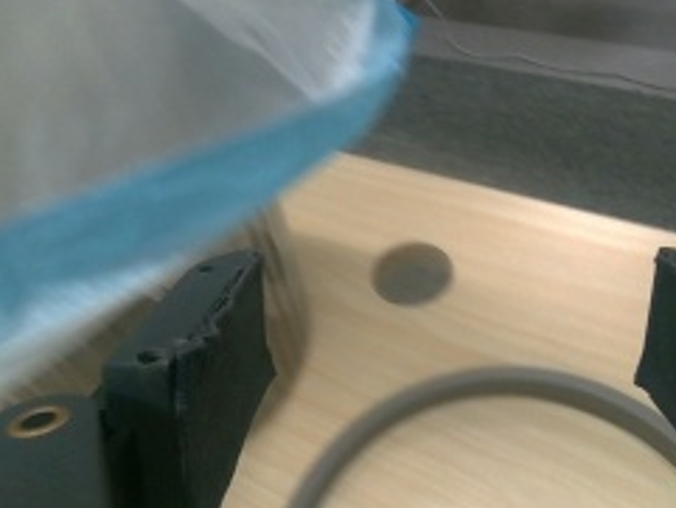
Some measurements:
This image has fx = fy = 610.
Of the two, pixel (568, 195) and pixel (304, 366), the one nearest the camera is pixel (304, 366).
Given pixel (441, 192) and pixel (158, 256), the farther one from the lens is pixel (441, 192).
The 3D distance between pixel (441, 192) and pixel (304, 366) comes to 153 mm.
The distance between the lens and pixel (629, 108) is 1378 mm.
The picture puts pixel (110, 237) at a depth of 190 mm.
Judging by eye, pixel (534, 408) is 298 mm from the camera.
